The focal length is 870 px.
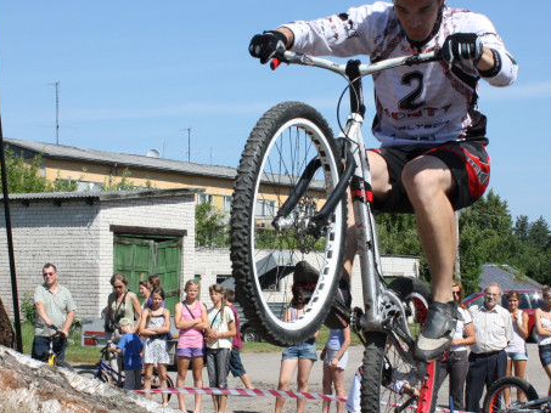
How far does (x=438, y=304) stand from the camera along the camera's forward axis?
4.31m

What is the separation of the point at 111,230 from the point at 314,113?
21350 mm

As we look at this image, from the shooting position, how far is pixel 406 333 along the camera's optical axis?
4.34m

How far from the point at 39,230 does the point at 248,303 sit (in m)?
23.0

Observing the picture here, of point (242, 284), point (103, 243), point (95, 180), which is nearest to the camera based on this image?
point (242, 284)

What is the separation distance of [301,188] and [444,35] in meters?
1.16

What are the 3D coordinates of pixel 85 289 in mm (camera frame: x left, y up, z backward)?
(5296, -2326, -24265)

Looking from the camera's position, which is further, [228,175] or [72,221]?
[228,175]

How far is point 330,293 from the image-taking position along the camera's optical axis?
12.8 feet

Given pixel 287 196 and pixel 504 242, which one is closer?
pixel 287 196

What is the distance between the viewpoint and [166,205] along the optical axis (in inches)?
1027

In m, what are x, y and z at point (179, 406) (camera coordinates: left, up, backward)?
(1.41, -2.94, -12.71)

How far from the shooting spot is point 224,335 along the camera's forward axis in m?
12.5

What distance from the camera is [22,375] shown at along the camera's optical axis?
5.29 metres

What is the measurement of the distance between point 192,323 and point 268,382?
4436mm

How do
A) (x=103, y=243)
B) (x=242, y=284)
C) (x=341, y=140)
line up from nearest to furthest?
(x=242, y=284) < (x=341, y=140) < (x=103, y=243)

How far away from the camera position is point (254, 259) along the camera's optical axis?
3.50m

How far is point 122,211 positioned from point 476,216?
40.7m

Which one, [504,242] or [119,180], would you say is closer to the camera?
[119,180]

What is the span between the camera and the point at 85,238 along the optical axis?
80.3 ft

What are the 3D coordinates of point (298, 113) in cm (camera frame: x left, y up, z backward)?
(-10, 39, -373)

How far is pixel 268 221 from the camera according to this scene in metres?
3.68

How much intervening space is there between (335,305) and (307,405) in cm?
1007
